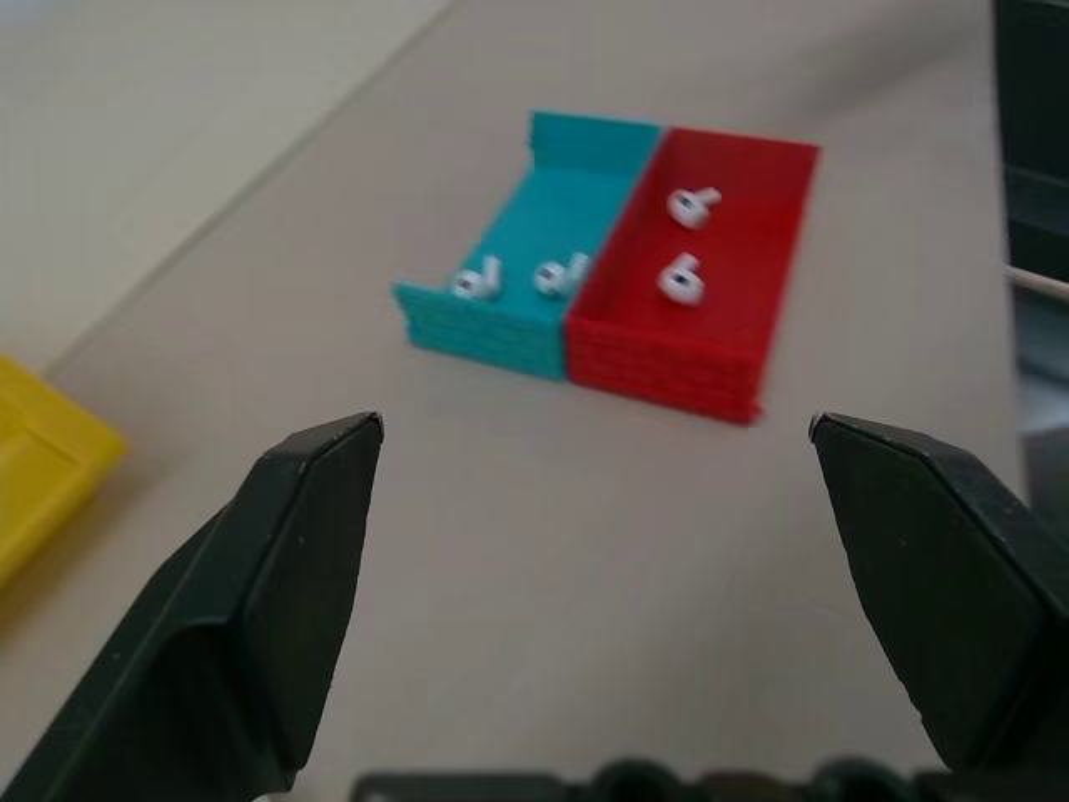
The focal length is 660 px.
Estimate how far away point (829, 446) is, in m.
0.10
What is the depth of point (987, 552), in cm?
6.6
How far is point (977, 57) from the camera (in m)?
0.41
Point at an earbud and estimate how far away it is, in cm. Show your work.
Pixel: (680, 283)
Edge pixels: (668, 264), (700, 296)
Apparent size = √((700 - 668)² + (296 - 264)²) = 45 px
True size ≈ 1.9 cm
Depth = focal length · true size / apparent size = 660 · 1.9 / 45 = 27.9 cm
